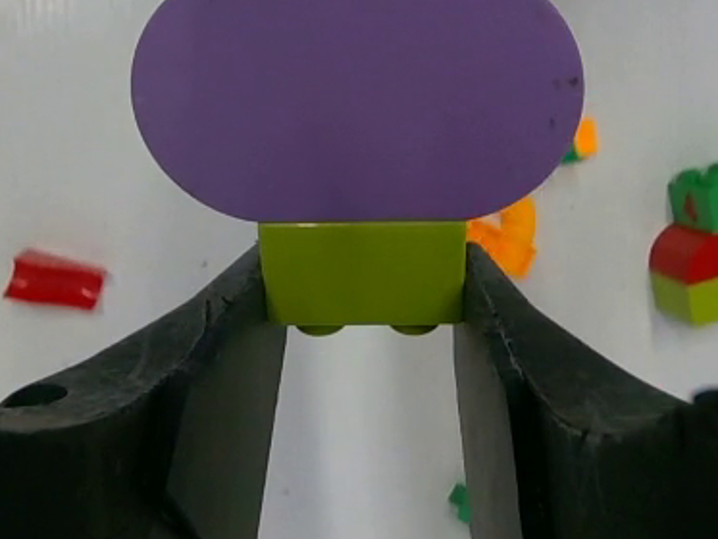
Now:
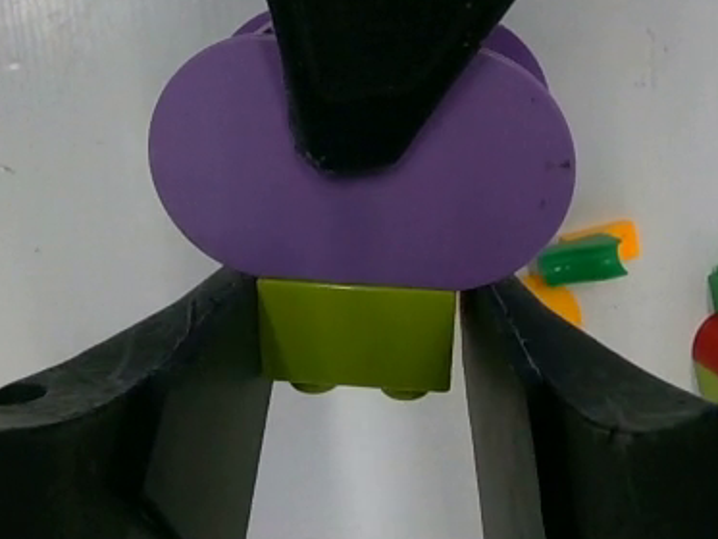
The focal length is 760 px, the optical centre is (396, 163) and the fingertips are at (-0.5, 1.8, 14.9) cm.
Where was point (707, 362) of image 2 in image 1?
[663, 271]
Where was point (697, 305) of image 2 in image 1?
[656, 211]
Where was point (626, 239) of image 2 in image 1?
[585, 137]
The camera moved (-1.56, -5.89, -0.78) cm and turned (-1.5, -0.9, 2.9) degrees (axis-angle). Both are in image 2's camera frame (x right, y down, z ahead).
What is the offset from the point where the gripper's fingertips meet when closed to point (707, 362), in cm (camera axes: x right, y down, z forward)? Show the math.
Match in image 1: (663, 271)
Lens distortion: small
With the camera's turn undone = (663, 271) rotated by (1.5, 0.9, -2.9) degrees = (680, 237)
Parallax in y = 237 - 362 = -125 px
Pixels from centre = 237 - 163 = 74 px
Depth = (focal length * move down - pixels from centre * move ahead) / parallax = (760 * (-5.89) - 74 * (-0.78)) / (-125) = (-4476.4 - (-57.72)) / (-125) = -4418.68 / (-125) = 35.3 cm
Right of the camera ~ 14.6 cm
Down from the camera ~ 9.4 cm
From the fingertips = (right, down, depth) - fingertips = (14.6, 9.4, 35.3) - (-0.5, 1.8, 14.9) = (15.1, 7.6, 20.4) cm
Between the fingers? no
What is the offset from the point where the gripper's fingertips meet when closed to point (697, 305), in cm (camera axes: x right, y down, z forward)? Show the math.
Match in image 1: (656, 211)
Lens distortion: small
With the camera's turn undone = (656, 211) rotated by (1.5, 0.9, -2.9) degrees = (671, 178)
Parallax in y = 178 - 305 = -127 px
Pixels from centre = 178 - 163 = 15 px
Depth = (focal length * move down - pixels from centre * move ahead) / parallax = (760 * (-5.89) - 15 * (-0.78)) / (-127) = (-4476.4 - (-11.7)) / (-127) = -4464.7 / (-127) = 35.2 cm
Right of the camera ~ 14.1 cm
Down from the camera ~ 6.6 cm
From the fingertips = (right, down, depth) - fingertips = (14.1, 6.6, 35.2) - (-0.5, 1.8, 14.9) = (14.6, 4.8, 20.3) cm
Between the fingers? no
